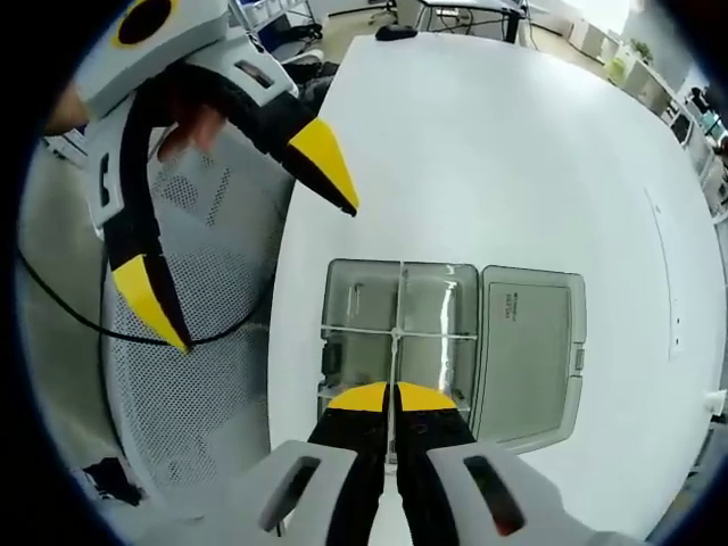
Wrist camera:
- camera depth of the box lid at <530, 347>: 17.3 centimeters
- the point at <466, 292> z-depth: 19.7 centimeters
- nearer of the grey plastic box at <402, 341> and the table at <489, 148>: the grey plastic box
- the point at <342, 83> vs the point at <366, 356> farther: the point at <342, 83>
- farther object (the point at <485, 203> | the point at <429, 453>): the point at <485, 203>
- the point at <371, 337> camera distance: 21.5 centimeters
